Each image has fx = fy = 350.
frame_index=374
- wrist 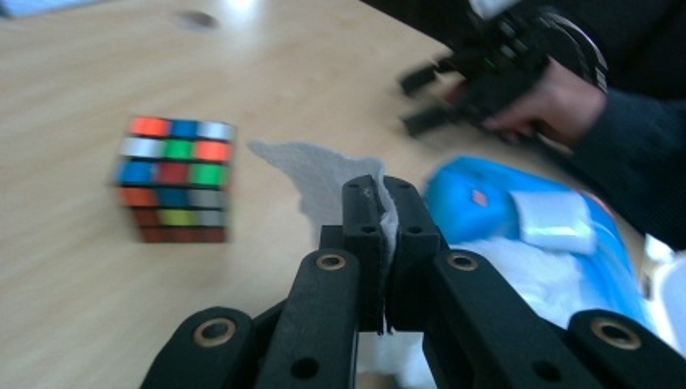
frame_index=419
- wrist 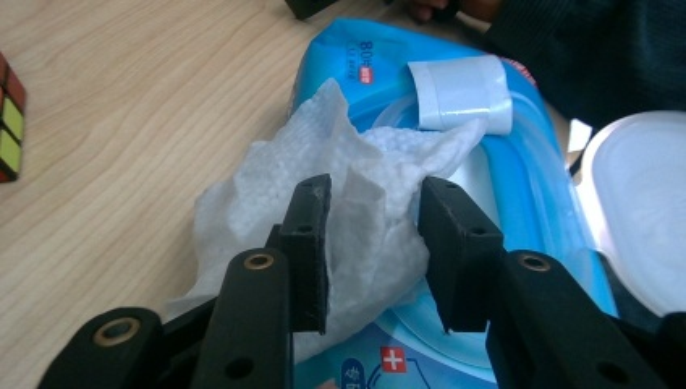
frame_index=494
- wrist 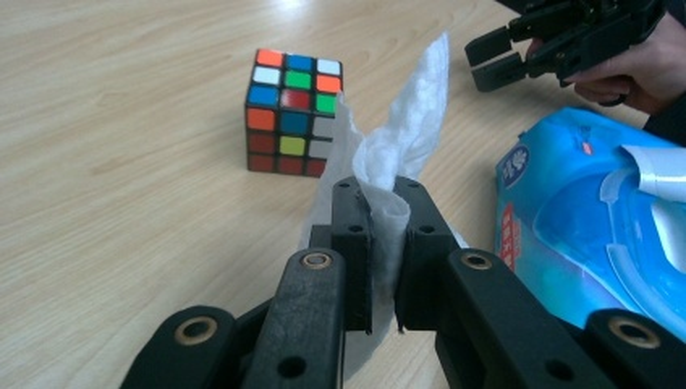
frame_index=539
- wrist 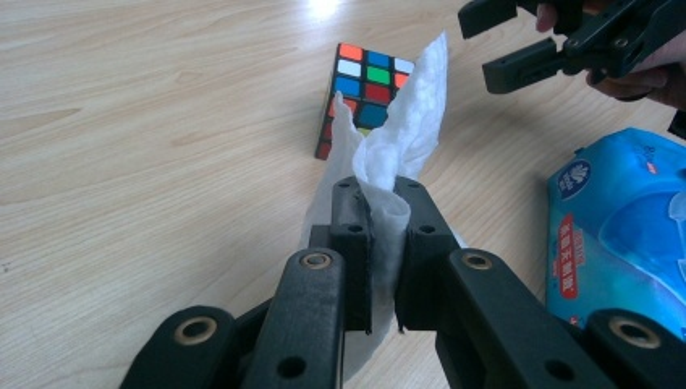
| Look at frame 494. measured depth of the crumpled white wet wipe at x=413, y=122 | 103 mm |
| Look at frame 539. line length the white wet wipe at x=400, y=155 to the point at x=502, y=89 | 155 mm |
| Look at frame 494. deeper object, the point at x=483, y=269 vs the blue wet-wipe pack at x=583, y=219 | the blue wet-wipe pack at x=583, y=219 |
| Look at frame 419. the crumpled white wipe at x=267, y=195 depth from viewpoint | 114 mm |
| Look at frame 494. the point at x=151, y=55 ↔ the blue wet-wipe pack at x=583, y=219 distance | 326 mm |
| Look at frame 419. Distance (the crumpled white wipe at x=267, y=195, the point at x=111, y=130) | 122 mm |
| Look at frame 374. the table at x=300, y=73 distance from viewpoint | 378 mm |
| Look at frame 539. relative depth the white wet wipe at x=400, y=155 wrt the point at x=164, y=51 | -172 mm |
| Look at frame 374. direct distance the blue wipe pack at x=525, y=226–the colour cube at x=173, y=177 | 193 mm |
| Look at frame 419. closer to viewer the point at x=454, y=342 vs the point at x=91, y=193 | the point at x=454, y=342 |
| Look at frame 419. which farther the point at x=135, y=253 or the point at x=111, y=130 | the point at x=111, y=130 |
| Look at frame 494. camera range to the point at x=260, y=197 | 226 mm |
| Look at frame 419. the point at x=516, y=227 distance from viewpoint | 134 mm |
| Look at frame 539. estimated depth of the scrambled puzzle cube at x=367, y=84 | 213 mm |
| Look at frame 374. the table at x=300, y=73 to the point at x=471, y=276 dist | 350 mm |
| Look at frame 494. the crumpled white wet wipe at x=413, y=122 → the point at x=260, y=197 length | 145 mm |
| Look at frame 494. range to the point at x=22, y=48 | 266 mm |
